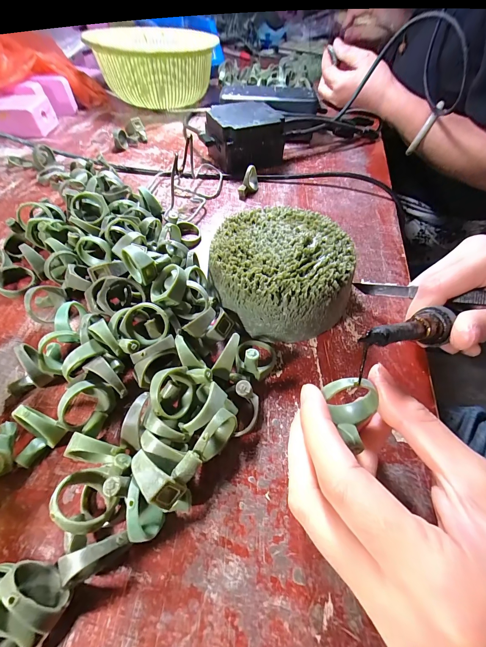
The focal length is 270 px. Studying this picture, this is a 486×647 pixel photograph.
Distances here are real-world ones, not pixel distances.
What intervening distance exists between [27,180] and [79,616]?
0.40 metres

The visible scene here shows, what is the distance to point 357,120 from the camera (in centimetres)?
38.0

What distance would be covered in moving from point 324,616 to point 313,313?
0.14 m

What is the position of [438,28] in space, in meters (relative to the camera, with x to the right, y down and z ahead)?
(0.263, -0.398, 0.364)

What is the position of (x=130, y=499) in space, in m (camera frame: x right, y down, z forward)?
(-0.047, 0.073, 0.112)

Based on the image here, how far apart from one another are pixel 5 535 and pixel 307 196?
35.2 cm

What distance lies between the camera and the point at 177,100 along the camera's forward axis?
0.43 m

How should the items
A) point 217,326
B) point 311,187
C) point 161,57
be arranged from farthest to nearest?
1. point 161,57
2. point 311,187
3. point 217,326

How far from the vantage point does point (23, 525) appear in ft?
0.42

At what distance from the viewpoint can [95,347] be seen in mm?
159

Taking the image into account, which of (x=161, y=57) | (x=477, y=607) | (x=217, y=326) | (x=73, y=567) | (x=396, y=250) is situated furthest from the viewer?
(x=161, y=57)

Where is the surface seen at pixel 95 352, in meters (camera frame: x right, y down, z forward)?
(-0.086, 0.017, 0.157)

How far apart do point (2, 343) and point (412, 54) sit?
26.80 inches

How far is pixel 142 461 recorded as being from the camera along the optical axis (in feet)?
0.40

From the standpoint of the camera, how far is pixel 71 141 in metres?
0.38

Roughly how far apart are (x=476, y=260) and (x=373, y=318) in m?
0.07

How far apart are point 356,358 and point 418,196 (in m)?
0.51

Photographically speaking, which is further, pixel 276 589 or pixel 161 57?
pixel 161 57

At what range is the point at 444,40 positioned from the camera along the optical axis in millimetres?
377

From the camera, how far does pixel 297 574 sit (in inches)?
4.71

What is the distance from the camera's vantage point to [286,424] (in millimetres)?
158

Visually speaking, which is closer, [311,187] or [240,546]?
[240,546]
